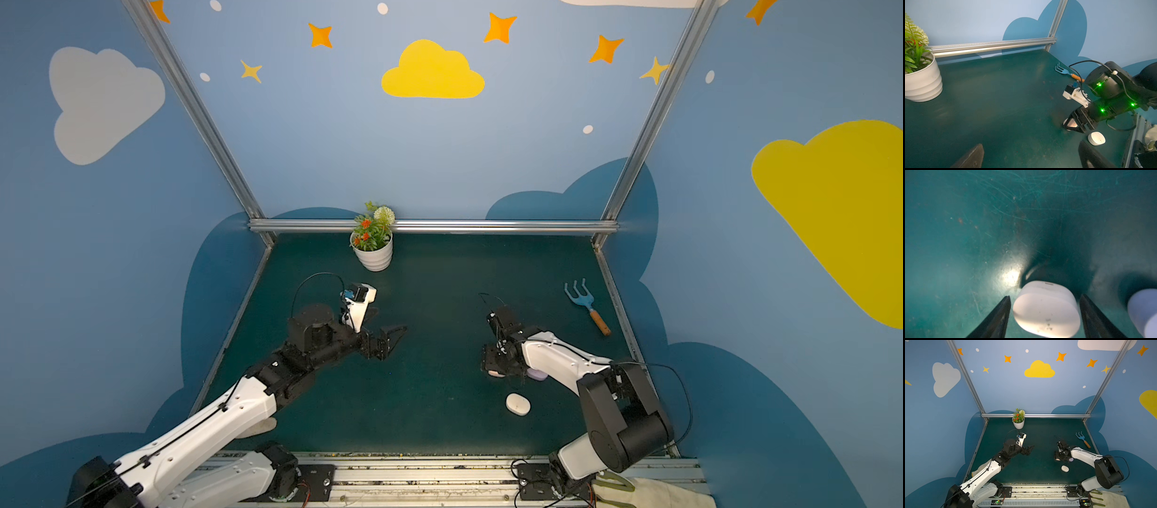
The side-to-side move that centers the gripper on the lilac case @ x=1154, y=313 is 8 cm right.
